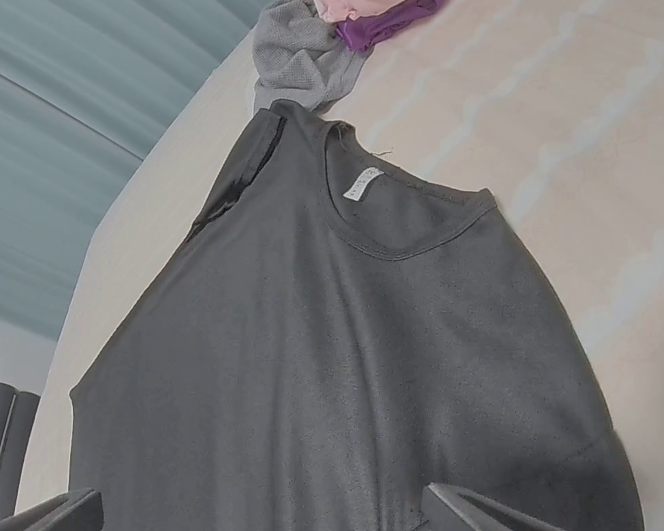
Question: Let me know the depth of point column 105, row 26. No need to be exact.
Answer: Maybe 1138 mm.

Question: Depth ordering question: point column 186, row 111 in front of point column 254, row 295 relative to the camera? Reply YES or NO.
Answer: NO.

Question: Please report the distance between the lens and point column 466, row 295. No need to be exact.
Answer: Maybe 181 mm.

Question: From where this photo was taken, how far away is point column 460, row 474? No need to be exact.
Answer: About 133 mm.

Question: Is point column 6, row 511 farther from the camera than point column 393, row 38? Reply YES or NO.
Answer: YES.

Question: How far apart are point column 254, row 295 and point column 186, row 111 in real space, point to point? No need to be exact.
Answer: ~1051 mm

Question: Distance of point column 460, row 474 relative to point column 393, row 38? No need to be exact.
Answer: ~425 mm

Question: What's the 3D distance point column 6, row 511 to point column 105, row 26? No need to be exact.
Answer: About 2484 mm, straight-line.

